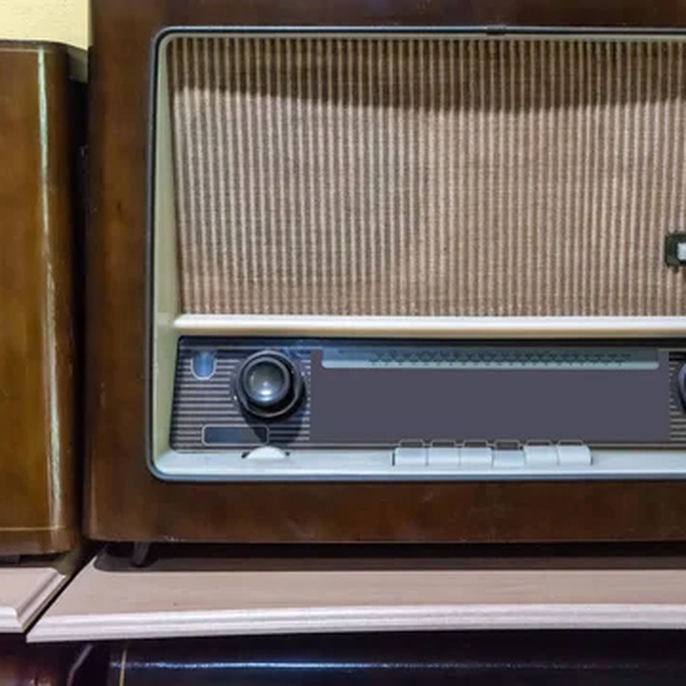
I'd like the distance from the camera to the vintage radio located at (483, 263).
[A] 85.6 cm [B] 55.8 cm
A
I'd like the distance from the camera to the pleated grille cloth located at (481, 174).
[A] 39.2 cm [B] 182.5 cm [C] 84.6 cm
C
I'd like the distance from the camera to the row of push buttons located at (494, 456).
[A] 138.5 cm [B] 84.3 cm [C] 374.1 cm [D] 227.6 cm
B
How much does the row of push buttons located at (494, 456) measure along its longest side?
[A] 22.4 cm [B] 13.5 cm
B
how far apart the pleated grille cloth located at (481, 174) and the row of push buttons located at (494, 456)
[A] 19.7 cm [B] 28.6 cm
A
